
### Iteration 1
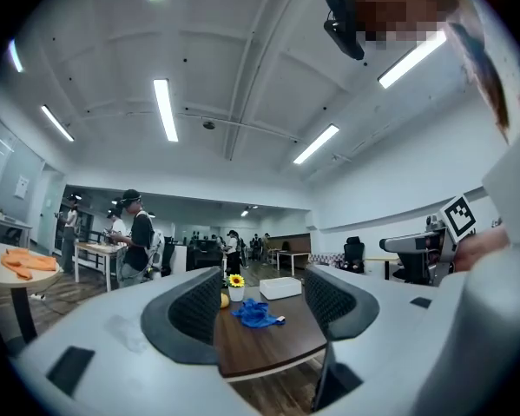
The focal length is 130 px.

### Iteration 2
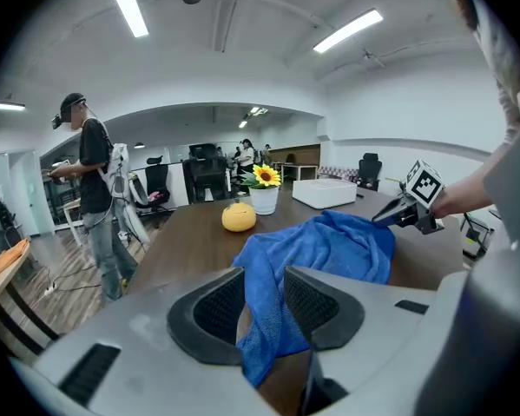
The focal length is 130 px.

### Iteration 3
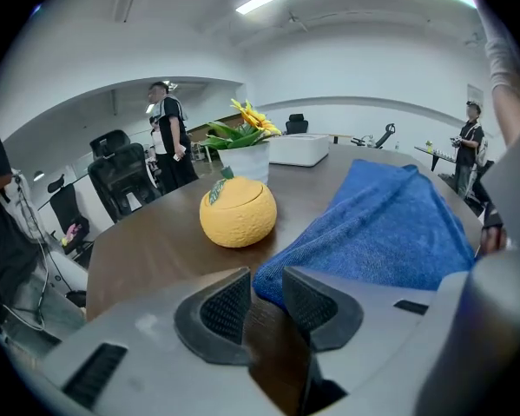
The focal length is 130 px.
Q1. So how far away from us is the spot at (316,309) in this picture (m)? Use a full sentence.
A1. Relative to the camera, the spot at (316,309) sits at a depth of 0.06 metres.

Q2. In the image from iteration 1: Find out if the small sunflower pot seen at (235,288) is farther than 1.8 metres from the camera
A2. no

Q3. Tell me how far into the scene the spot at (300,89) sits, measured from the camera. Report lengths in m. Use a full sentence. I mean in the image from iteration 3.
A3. Seen from the camera, the spot at (300,89) lies at a depth of 2.09 metres.

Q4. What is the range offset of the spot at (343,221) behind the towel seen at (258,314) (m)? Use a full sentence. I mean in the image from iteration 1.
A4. The spot at (343,221) is more remote from the camera than the towel seen at (258,314) by 2.48 metres.

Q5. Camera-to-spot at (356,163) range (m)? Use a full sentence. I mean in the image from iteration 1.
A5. The spot at (356,163) lies at roughly 2.68 metres from the camera.

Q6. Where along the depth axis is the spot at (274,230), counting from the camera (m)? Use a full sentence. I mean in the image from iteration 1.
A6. The spot at (274,230) has a depth from the camera of 5.67 metres.

